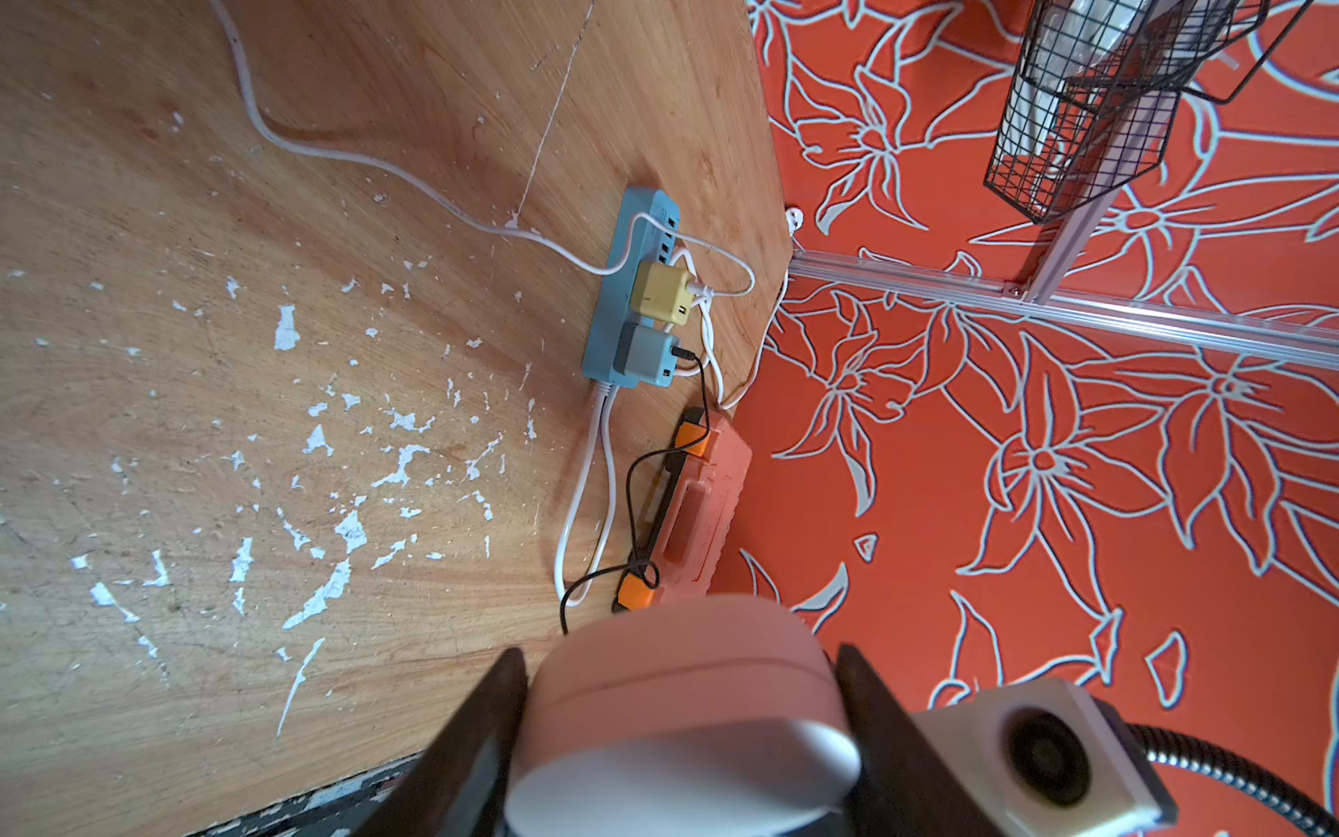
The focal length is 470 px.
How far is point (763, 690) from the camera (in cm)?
6.8
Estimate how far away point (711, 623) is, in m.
0.076
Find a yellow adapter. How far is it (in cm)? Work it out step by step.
Location: (662, 298)
Opposite edges: (634, 285), (692, 299)
Apparent span = √((692 − 634)² + (299 − 285)²) = 60 px
True span ≈ 4.9 cm
Depth = focal length × true span / apparent span = 470 × 4.9 / 60 = 38.4 cm
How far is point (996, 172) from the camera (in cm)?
44.9
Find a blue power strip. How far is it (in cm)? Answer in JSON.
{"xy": [644, 199], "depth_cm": 39.2}
